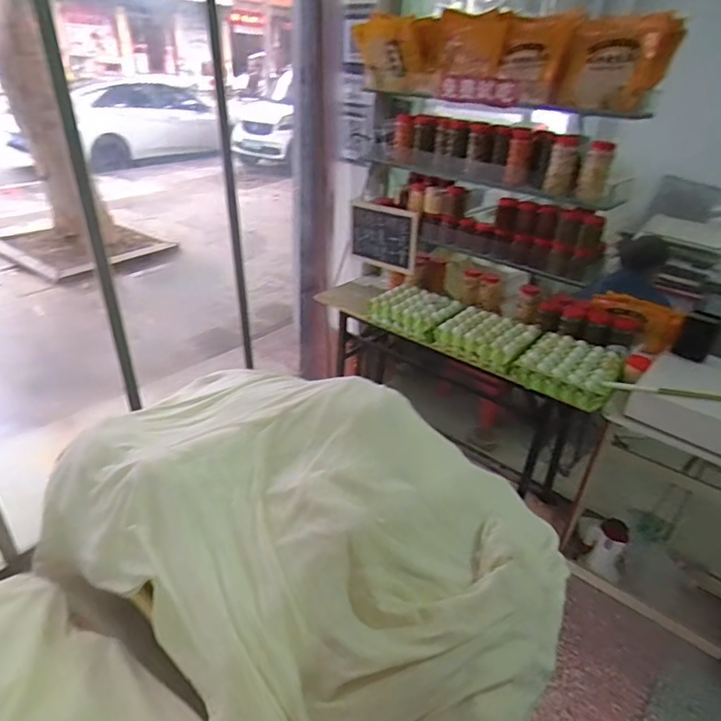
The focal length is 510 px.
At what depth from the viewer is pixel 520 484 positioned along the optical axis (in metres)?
2.088

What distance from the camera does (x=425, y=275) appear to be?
2037mm

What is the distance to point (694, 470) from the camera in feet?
5.820

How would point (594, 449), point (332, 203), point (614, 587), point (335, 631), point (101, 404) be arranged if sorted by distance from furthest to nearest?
point (101, 404)
point (332, 203)
point (594, 449)
point (614, 587)
point (335, 631)

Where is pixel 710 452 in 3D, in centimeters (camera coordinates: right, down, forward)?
(95.4, 25.0, 138.5)

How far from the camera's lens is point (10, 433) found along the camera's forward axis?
2338mm

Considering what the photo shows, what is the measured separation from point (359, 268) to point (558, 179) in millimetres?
933

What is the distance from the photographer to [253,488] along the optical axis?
689 mm

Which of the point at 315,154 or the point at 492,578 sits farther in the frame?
the point at 315,154

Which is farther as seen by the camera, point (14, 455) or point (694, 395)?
point (14, 455)

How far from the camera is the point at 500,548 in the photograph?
704mm

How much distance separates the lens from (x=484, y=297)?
2.042 meters

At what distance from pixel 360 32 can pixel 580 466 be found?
1.872 metres

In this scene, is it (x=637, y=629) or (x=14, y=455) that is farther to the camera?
(x=14, y=455)

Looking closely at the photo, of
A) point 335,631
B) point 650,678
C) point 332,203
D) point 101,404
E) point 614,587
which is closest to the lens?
point 335,631

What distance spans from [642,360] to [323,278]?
137.3 centimetres

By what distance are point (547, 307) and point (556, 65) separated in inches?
30.39

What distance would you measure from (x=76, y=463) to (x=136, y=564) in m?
0.253

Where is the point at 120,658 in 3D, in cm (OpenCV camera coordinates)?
(-32.0, 39.6, 67.7)

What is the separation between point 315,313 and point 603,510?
153.4cm

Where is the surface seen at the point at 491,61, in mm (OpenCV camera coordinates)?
(425, -974, 1654)

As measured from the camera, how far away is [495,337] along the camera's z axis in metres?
1.712

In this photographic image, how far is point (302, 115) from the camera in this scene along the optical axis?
2.142 meters
